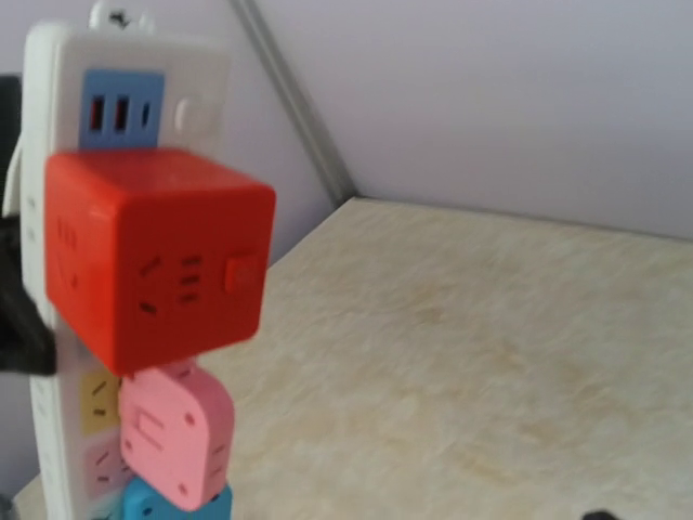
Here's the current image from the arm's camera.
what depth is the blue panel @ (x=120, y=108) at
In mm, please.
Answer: Maybe 187 mm.
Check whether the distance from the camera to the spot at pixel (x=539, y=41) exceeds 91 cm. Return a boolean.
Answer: False
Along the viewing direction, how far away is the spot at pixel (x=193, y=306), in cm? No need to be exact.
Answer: Close to 16 cm.
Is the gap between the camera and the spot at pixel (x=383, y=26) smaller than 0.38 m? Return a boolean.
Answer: False
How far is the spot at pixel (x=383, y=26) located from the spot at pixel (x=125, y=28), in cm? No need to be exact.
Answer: roughly 52 cm
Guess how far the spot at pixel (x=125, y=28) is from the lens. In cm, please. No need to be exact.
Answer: Around 19 cm.
